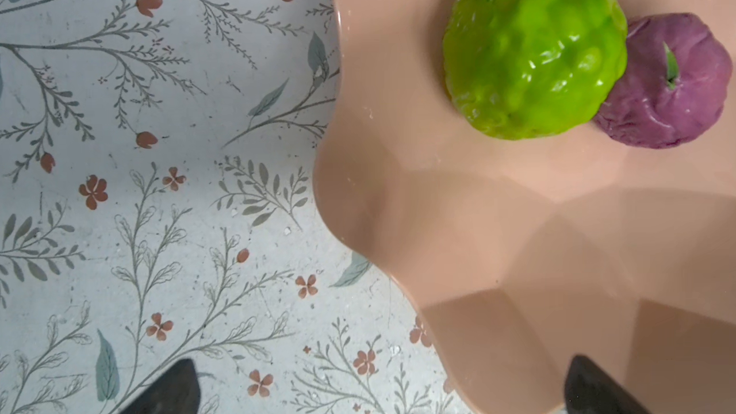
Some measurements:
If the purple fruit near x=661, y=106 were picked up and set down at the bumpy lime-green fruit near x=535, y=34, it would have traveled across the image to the left.
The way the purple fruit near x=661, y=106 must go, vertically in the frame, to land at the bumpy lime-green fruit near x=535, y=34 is up.
